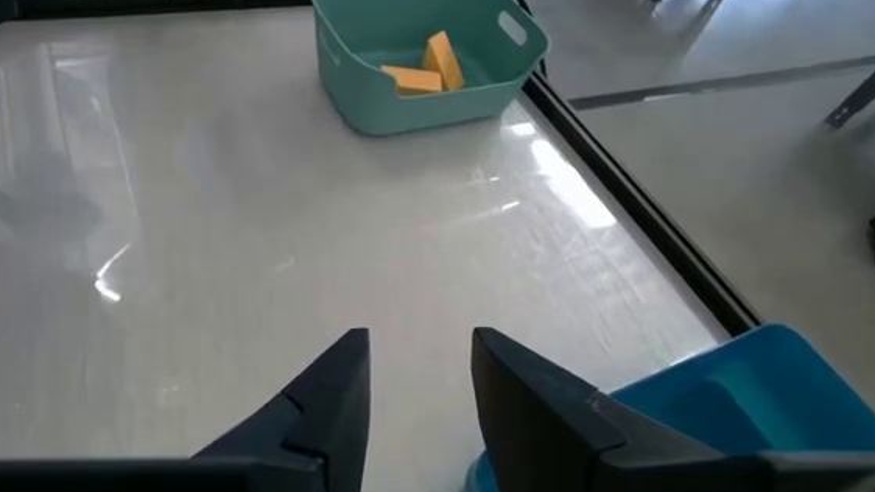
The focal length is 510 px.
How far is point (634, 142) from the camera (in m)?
1.992
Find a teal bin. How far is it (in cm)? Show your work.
Pixel: (376, 25)
Edge pixels: (319, 63), (536, 63)
Size in pixels = 536 - 319 = 217 px
Real size ≈ 20.5 cm
Distance = focal length × real size / size in pixels = 510 × 20.5 / 217 = 48.2 cm
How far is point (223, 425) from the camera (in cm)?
29.2
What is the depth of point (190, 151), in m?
0.412
